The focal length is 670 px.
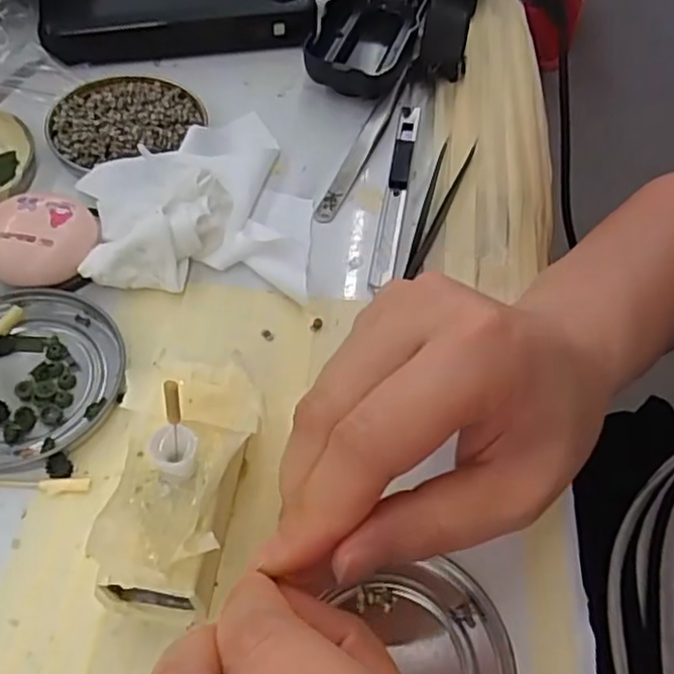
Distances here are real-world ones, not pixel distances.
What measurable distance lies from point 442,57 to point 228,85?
0.402 ft

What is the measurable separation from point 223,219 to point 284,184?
0.048 m

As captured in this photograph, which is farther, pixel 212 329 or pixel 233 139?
pixel 233 139

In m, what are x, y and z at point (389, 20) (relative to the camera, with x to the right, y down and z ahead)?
(0.034, -0.203, 0.427)

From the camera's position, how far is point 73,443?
252 millimetres

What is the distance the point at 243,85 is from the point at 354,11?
10.2 centimetres

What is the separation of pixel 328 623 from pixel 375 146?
0.255 m

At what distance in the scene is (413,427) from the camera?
16.2cm

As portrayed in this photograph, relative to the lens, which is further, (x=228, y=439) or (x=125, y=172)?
(x=125, y=172)

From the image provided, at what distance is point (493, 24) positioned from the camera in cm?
42.9

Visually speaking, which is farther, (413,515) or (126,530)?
(126,530)

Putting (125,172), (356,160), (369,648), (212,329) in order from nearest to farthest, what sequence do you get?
(369,648), (212,329), (125,172), (356,160)

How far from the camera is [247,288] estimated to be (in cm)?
30.0

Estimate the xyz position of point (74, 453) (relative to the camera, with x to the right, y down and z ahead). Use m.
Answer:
(-0.099, 0.044, 0.250)

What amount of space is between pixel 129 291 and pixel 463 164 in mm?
177

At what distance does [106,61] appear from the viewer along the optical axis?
381 mm

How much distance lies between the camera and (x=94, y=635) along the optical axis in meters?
0.218

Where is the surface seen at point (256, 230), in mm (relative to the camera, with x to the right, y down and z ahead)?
(-37, -50, 311)

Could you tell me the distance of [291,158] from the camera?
0.347 meters

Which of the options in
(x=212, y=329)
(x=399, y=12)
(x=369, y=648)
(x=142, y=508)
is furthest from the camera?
(x=399, y=12)

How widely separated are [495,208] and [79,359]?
8.20 inches

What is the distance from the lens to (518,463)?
0.181m

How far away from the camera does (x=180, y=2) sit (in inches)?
15.09
